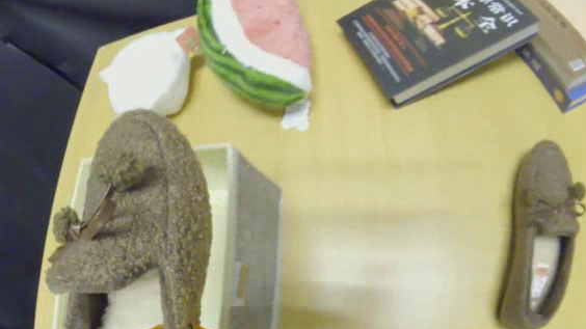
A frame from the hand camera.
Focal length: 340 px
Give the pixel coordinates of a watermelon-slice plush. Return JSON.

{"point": [256, 36]}

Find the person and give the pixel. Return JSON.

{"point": null}

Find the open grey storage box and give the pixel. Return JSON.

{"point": [250, 246]}

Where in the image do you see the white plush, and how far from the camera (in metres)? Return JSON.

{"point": [147, 75], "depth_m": 0.459}

